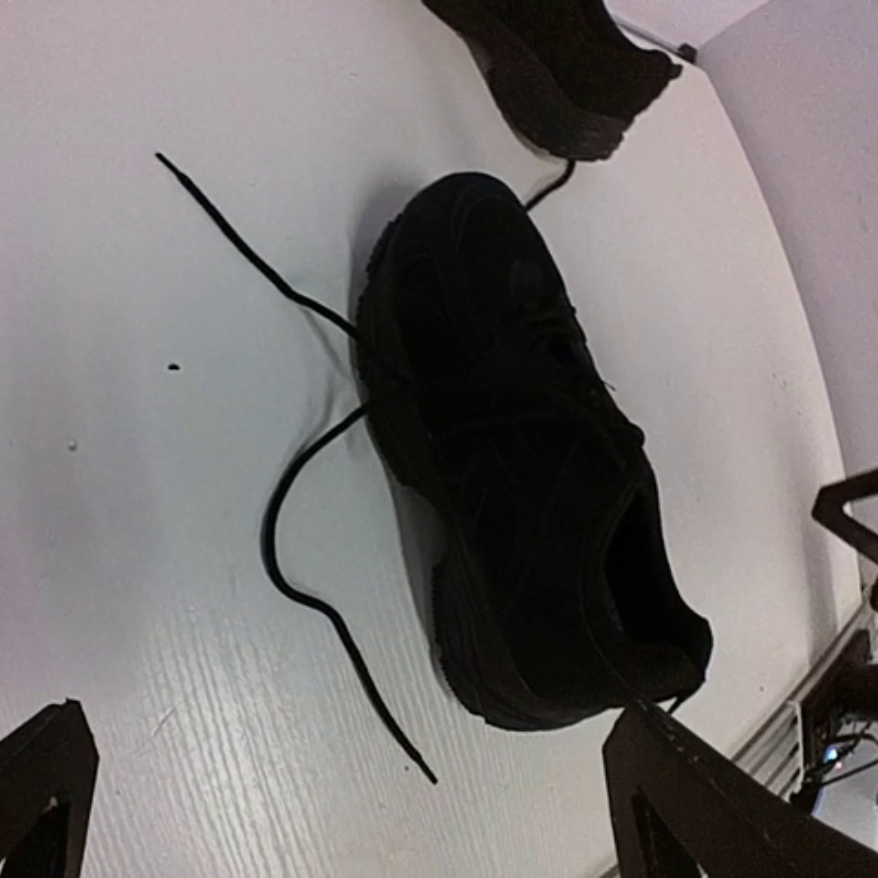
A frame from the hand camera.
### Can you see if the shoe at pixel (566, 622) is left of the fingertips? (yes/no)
No.

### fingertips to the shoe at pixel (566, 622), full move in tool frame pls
Right: 88 mm / down: 94 mm / forward: 125 mm.

